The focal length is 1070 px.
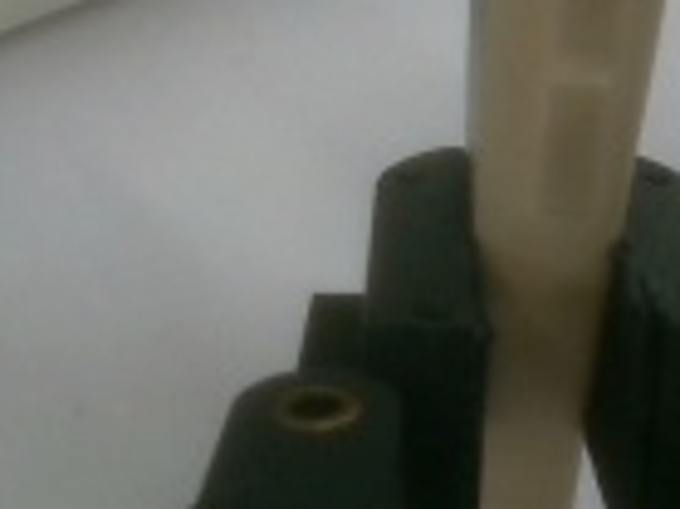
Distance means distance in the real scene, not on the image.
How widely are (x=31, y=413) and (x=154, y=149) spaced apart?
78 millimetres

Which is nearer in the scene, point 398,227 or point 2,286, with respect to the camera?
point 398,227

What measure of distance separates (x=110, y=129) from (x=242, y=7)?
0.191 feet

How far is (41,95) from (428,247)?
22.4 centimetres

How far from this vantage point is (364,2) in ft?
1.01

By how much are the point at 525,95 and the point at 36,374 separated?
17.9cm

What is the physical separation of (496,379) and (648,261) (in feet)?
0.06

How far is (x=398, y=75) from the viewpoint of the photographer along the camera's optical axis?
288 millimetres

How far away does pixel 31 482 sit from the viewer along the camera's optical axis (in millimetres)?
219

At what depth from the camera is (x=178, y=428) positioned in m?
0.22

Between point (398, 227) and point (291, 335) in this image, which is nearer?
point (398, 227)

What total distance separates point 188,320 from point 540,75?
0.17 metres

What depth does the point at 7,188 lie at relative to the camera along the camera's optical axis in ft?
0.89

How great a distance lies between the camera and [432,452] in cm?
8.1

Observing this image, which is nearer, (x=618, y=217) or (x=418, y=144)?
(x=618, y=217)

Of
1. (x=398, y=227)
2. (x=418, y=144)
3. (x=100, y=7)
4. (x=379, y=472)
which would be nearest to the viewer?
(x=379, y=472)

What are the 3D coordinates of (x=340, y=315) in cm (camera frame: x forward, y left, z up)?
(8.9, 0.0, -0.5)

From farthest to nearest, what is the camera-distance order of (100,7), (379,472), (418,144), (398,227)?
(100,7), (418,144), (398,227), (379,472)

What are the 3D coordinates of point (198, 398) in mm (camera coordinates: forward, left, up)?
(228, 29, -30)

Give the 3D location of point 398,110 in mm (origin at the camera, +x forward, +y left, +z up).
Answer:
(279, -16, 38)

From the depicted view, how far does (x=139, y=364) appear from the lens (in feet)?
0.77

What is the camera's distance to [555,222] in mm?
84

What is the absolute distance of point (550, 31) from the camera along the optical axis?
73mm
